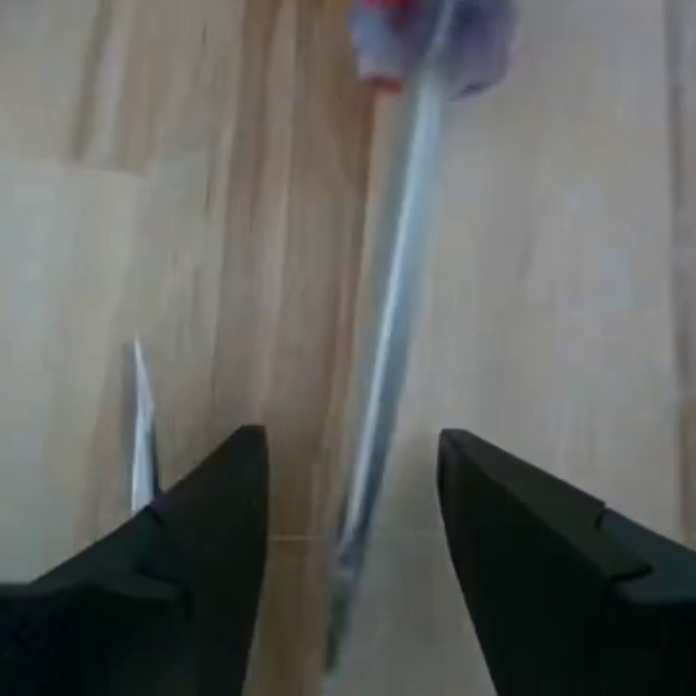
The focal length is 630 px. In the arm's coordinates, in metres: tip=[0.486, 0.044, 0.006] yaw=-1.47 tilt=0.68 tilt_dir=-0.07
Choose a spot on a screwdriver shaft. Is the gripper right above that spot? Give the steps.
Screwdriver shaft: at (385, 368)
Spot straight below the gripper: (351, 465)
Error right in the picture: about 0.007 m
Error up in the picture: about 0.018 m
Picture right, in the arm's axes = (cos(yaw), sin(yaw)) = (cos(-1.47), sin(-1.47)) = (0.101, -0.995)
Picture up, in the arm's axes = (-sin(yaw), cos(yaw)) = (0.995, 0.101)
Move = error right * picture right + error up * picture up = 0.007 * (0.101, -0.995) + 0.018 * (0.995, 0.101) = (0.019, -0.005) m
New position = tip + move = (0.486, 0.044) + (0.019, -0.005) = (0.505, 0.039) m
Distance to move = sqrt(0.019^2 + (-0.005)^2) = 0.01965 m
Lined up (within 0.02 m)? 0.01965 < 0.02, so yes
